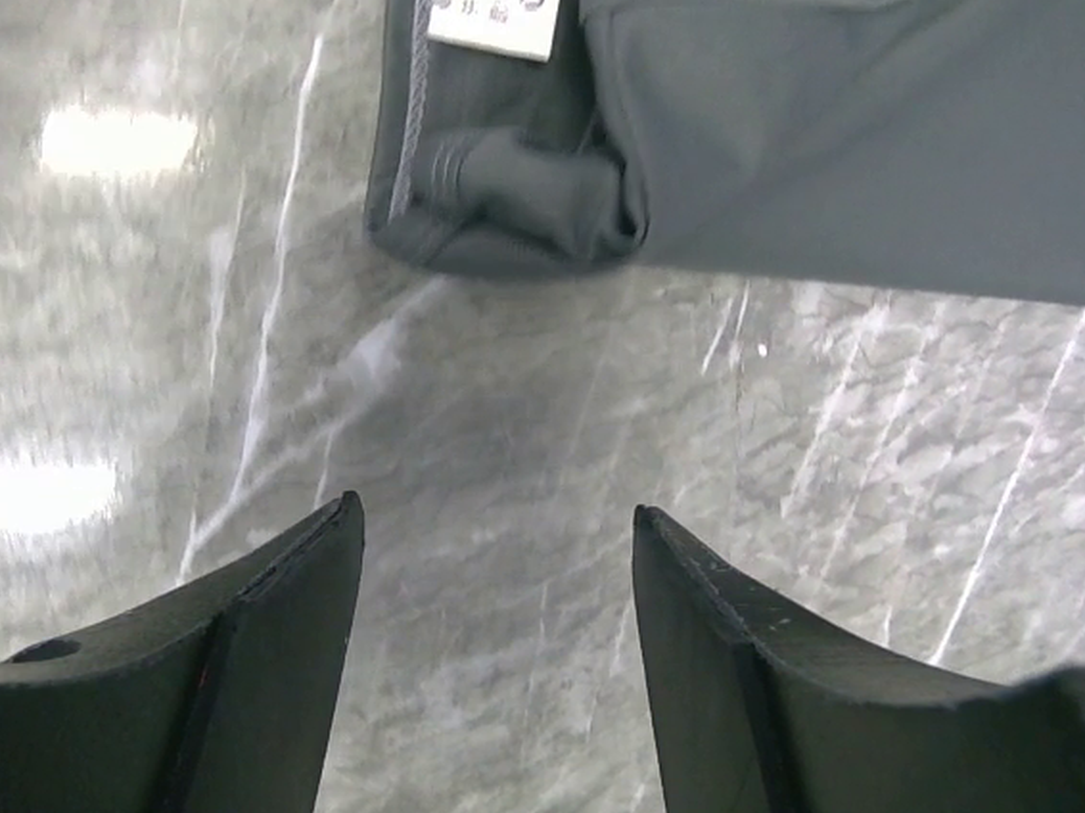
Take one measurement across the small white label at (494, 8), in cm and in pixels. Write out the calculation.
True size ≈ 2.9 cm
Endpoints: (434, 3), (557, 14)
Size in the image = √((557 - 434)² + (14 - 3)²) = 123 px
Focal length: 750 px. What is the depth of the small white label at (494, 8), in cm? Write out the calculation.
Distance from the camera = focal length × true size / size in the image = 750 × 2.9 / 123 = 17.7 cm
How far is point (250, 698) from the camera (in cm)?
9.2
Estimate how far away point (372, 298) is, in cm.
19.0
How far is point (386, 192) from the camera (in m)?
0.18
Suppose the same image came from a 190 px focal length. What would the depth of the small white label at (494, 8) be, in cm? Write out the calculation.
Distance from the camera = focal length × true size / size in the image = 190 × 2.9 / 123 = 4.5 cm
